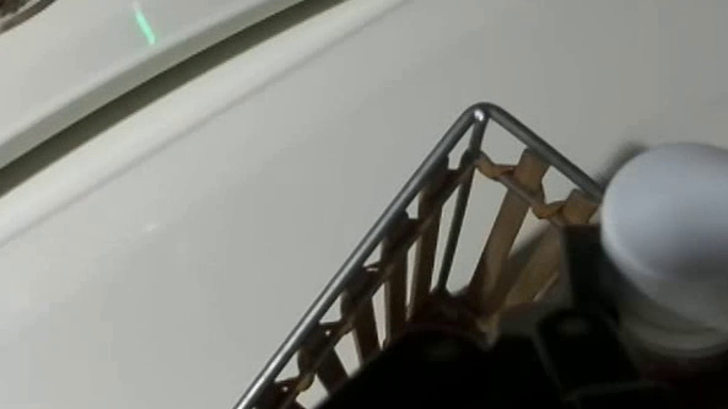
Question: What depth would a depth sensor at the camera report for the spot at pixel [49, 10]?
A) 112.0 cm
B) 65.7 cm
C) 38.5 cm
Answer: C)

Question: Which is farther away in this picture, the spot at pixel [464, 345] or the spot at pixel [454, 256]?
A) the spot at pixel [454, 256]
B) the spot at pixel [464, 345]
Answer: A)

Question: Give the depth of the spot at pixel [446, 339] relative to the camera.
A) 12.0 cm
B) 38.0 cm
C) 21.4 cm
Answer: A)

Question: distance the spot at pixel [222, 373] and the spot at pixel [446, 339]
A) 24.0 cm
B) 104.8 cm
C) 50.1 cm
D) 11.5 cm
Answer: A)

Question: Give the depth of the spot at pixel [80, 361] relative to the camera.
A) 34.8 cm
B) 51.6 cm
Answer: A)

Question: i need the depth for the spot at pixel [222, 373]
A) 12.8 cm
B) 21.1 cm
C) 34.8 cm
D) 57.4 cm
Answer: C)

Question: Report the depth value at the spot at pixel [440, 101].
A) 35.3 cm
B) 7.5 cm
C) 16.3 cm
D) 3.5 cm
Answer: A)

